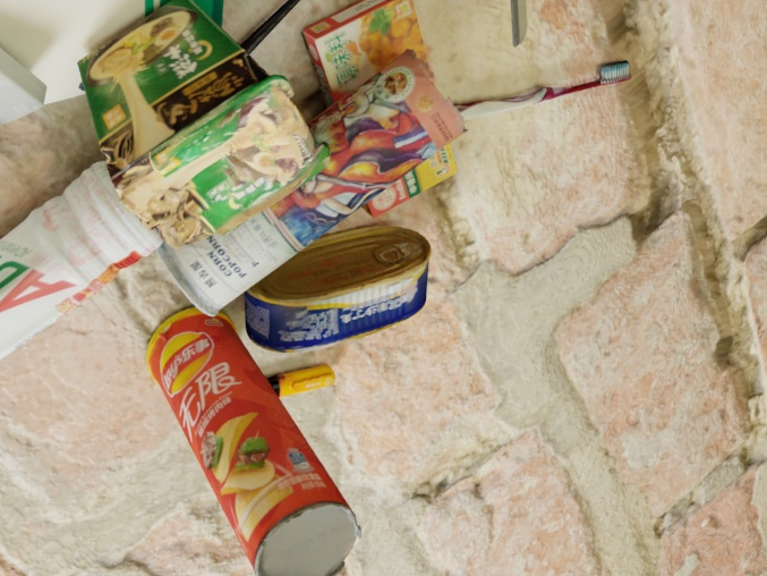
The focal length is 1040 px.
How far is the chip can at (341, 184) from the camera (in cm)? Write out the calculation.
Opposite edges: (176, 282), (439, 89)
Physical span across the view ≈ 22.0 cm
Apparent span = √((439 - 176)² + (282 - 89)²) = 326 px
Distance from the camera = focal length × physical span / apparent span = 1040 × 22.0 / 326 = 70.2 cm
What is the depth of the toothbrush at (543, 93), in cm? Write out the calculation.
Opposite edges: (458, 112), (630, 69)
Physical span across the view ≈ 14.0 cm
Apparent span = √((630 - 458)² + (112 - 69)²) = 177 px
Distance from the camera = focal length × physical span / apparent span = 1040 × 14.0 / 177 = 82.3 cm
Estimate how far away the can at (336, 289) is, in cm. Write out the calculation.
Opposite edges: (244, 313), (429, 260)
Physical span across the view ≈ 14.2 cm
Apparent span = √((429 - 244)² + (313 - 260)²) = 192 px
Distance from the camera = focal length × physical span / apparent span = 1040 × 14.2 / 192 = 76.9 cm
